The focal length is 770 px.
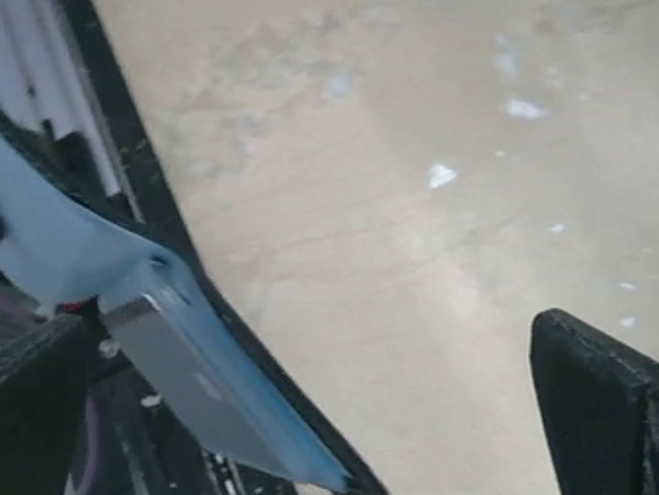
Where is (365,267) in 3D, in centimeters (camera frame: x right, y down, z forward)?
(2.4, 1.4, 51.9)

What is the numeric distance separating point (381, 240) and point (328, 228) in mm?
39

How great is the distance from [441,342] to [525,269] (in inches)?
2.75

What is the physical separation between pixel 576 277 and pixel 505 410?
9.2 cm

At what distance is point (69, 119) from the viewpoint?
63.2 centimetres

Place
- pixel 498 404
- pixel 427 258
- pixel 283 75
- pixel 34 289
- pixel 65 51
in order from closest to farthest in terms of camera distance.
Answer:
pixel 34 289 → pixel 498 404 → pixel 427 258 → pixel 283 75 → pixel 65 51

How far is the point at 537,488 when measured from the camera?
17.68 inches

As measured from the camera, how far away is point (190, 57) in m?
0.61

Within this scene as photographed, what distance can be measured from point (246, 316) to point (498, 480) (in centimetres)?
19.9

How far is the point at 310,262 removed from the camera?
0.53 m

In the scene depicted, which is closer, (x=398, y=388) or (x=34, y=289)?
(x=34, y=289)

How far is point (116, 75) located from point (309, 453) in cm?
53.1

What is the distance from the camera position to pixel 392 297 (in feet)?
1.67

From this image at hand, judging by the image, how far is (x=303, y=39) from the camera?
586mm

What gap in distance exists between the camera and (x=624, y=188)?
48.2 cm

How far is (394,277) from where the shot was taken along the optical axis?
511 millimetres

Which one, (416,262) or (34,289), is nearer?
(34,289)

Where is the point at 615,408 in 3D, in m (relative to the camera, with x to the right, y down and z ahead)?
(0.041, 0.023, 0.110)

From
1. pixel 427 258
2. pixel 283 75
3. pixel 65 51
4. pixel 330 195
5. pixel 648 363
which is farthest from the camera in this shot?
pixel 65 51

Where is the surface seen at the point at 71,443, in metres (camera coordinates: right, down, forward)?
(-0.047, 0.036, 0.138)

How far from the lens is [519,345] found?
474mm

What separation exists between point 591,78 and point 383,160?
14.8cm

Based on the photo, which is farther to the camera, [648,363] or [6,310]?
[6,310]
